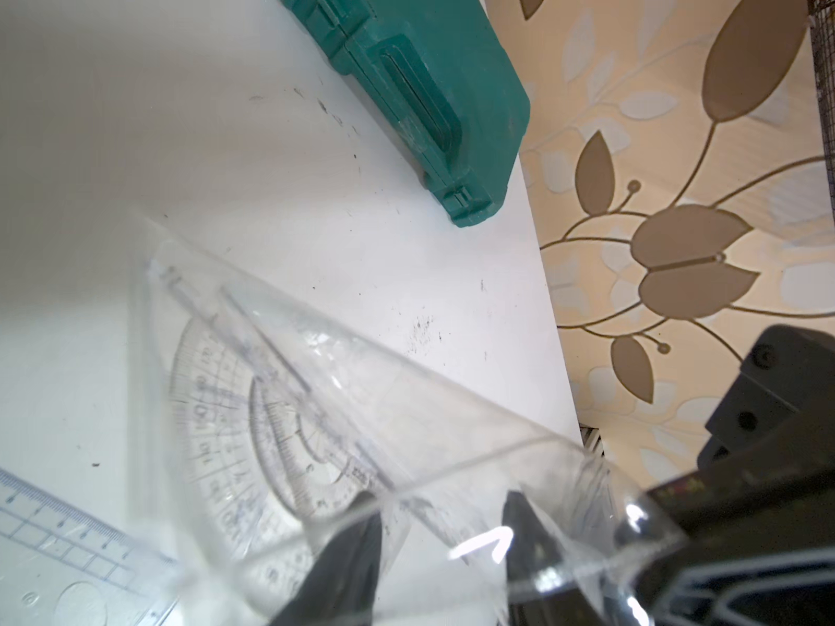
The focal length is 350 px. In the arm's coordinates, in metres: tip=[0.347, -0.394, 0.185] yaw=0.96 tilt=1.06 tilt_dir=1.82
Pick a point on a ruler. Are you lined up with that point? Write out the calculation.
Ruler: at (62, 570)
Going straight down, the gripper lands at: (442, 509)
Offset right in the picture ~ -0.056 m
Offset up in the picture ~ -0.038 m
Picture right, in the arm's axes = (cos(yaw), sin(yaw)) = (cos(0.96), sin(0.96)) = (0.574, 0.819)
Picture up, in the arm's axes = (-sin(yaw), cos(yaw)) = (-0.819, 0.574)
Move = offset right * picture right + offset up * picture up = -0.056 * (0.574, 0.819) + (-0.038) * (-0.819, 0.574) = (-0.001, -0.068) m
Target = tip + move = (0.347, -0.394) + (-0.001, -0.068) = (0.346, -0.462) m
Length of the move = sqrt((-0.001)**2 + (-0.068)**2) = 0.068 m
Lined up (within 0.02 m)? 0.068 >= 0.02, so no
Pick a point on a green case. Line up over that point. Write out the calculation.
Green case: at (424, 55)
Going straight down, the gripper lands at: (442, 509)
Offset right in the picture ~ 0.084 m (as if seen from straight overhead; perspective puts the point's pixel left of the landing spot)
Offset up in the picture ~ 0.287 m
Picture right, in the arm's axes = (cos(yaw), sin(yaw)) = (cos(0.96), sin(0.96)) = (0.574, 0.819)
Picture up, in the arm's axes = (-sin(yaw), cos(yaw)) = (-0.819, 0.574)
Move = offset right * picture right + offset up * picture up = 0.084 * (0.574, 0.819) + 0.287 * (-0.819, 0.574) = (-0.187, 0.234) m
Target = tip + move = (0.347, -0.394) + (-0.187, 0.234) = (0.160, -0.160) m
Length of the move = sqrt((-0.187)**2 + 0.234**2) = 0.300 m
Lined up before the move (within 0.02 m)? 0.300 >= 0.02, so no
